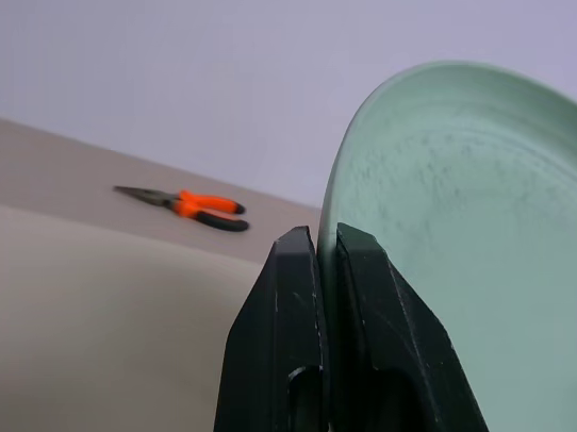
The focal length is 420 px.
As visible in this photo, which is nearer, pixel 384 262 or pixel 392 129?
pixel 384 262

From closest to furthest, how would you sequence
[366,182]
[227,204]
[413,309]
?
[413,309] → [366,182] → [227,204]

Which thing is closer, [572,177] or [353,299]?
[353,299]

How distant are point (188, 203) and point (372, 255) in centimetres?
43.7

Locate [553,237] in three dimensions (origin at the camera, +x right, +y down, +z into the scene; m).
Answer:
(0.106, 0.009, 0.169)

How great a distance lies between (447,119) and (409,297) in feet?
0.369

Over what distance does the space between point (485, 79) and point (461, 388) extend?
0.143 meters

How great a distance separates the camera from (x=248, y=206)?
1.922 ft

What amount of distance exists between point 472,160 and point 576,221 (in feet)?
0.194

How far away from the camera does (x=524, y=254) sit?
0.514 feet

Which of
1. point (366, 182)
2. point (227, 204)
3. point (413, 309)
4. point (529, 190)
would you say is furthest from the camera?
point (227, 204)

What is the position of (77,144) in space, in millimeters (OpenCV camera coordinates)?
(-275, -94, 536)

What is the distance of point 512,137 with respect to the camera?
17.6 centimetres

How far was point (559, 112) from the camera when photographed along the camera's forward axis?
0.580 ft

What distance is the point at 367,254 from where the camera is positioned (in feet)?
0.255

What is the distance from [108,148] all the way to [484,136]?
52.4 cm

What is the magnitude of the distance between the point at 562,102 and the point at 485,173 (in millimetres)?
51

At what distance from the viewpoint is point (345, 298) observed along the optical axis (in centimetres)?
7.3

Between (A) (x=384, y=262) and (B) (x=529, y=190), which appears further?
(B) (x=529, y=190)

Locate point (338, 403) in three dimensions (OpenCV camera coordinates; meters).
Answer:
(0.008, 0.032, 0.072)

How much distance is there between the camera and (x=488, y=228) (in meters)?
0.152

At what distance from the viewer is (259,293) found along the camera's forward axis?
0.071 metres

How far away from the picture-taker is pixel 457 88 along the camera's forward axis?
16.2 centimetres
